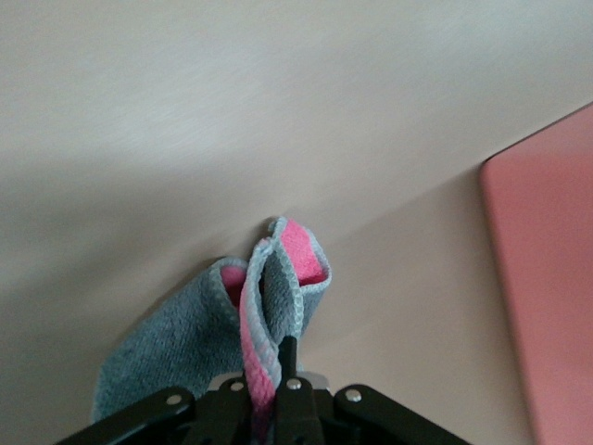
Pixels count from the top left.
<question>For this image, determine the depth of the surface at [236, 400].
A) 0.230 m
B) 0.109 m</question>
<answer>B</answer>
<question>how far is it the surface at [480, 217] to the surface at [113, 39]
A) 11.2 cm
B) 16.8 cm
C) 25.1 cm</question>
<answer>C</answer>
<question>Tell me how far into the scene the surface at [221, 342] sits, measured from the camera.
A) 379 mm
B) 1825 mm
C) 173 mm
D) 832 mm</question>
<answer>C</answer>
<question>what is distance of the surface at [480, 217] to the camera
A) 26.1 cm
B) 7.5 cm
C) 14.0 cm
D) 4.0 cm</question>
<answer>A</answer>
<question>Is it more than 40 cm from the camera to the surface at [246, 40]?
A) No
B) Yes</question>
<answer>A</answer>
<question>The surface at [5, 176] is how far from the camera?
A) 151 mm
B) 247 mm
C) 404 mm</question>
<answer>A</answer>
